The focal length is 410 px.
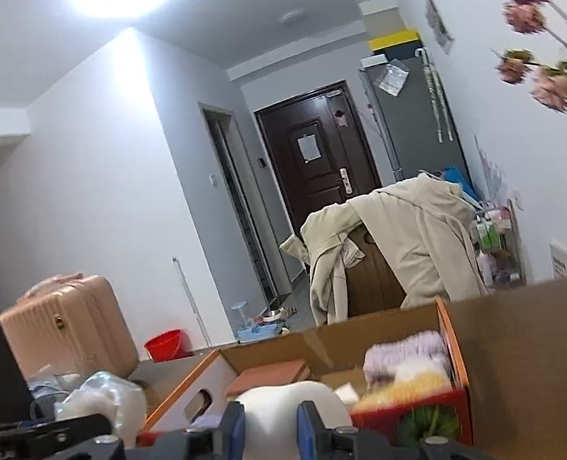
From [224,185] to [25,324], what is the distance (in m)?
3.133

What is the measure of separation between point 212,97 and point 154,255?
74.32 inches

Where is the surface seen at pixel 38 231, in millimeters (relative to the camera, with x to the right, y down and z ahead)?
(-2285, -89, 3414)

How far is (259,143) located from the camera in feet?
16.358

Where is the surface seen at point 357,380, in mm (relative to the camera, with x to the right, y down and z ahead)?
(97, 191, 500)

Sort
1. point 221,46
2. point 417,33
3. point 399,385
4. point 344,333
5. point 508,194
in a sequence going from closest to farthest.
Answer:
point 399,385
point 344,333
point 508,194
point 417,33
point 221,46

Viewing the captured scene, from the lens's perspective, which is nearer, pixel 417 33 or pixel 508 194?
pixel 508 194

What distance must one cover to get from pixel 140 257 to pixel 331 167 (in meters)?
2.623

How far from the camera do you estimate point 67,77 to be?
3107mm

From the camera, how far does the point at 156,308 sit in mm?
3175

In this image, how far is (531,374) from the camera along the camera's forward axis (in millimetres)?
374

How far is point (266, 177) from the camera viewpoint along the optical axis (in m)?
4.904

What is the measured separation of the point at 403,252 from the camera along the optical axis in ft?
3.832

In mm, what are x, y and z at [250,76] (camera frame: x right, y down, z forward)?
(-393, -1932, 4890)

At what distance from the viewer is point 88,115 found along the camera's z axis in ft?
10.153

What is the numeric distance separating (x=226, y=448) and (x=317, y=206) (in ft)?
16.264

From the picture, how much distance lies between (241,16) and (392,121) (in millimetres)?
1722

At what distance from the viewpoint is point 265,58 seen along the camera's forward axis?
181.84 inches

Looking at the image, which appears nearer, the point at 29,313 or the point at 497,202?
the point at 29,313

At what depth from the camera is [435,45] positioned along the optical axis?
241.5cm

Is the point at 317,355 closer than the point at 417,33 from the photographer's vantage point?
Yes

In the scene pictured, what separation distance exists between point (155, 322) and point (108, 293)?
101.89 inches

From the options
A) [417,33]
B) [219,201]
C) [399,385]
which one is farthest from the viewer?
[219,201]
